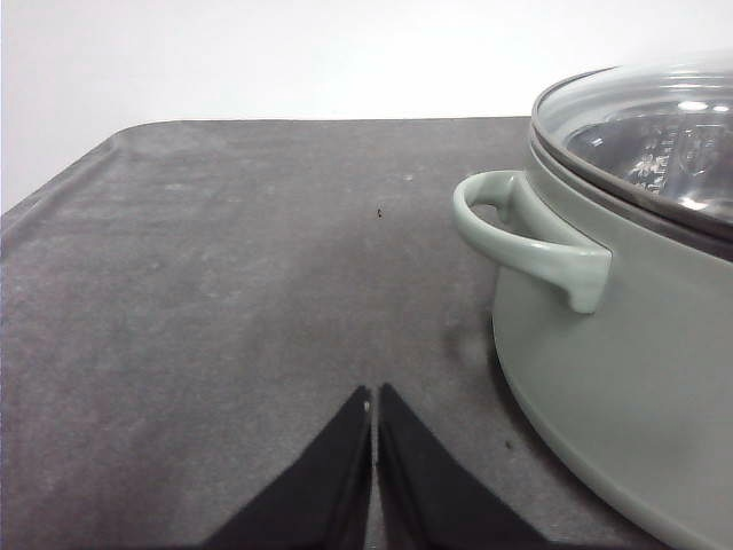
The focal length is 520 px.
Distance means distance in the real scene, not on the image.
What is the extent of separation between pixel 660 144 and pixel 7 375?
396mm

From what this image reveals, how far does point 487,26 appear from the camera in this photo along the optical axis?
647 mm

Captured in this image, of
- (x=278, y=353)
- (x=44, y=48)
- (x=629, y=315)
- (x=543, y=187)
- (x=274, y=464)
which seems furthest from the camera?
(x=44, y=48)

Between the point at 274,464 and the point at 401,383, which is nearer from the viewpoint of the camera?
the point at 274,464

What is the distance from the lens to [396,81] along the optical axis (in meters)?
0.685

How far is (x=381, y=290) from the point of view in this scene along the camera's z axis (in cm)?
37.0

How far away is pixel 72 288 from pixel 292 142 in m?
0.332

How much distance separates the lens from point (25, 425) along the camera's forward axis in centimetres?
27.2

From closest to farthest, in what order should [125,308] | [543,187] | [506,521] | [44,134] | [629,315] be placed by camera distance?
1. [506,521]
2. [629,315]
3. [543,187]
4. [125,308]
5. [44,134]

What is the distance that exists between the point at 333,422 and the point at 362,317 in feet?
0.833

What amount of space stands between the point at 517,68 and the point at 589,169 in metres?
0.559

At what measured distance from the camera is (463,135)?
65.3 cm

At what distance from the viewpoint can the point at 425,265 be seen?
1.303 feet

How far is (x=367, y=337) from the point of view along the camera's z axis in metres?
0.328

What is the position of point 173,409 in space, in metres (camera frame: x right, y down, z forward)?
(-0.111, 0.073, 0.280)

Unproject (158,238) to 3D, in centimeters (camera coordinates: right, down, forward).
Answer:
(-18.7, -3.0, 43.9)

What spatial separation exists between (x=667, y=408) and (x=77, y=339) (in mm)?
326

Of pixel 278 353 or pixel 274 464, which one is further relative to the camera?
pixel 278 353

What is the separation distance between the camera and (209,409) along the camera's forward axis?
0.918 feet

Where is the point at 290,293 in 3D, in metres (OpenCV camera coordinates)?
(-0.065, 0.014, 0.369)

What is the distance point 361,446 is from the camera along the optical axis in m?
0.083

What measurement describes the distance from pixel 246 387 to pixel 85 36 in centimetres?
59.6

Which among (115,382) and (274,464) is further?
(115,382)
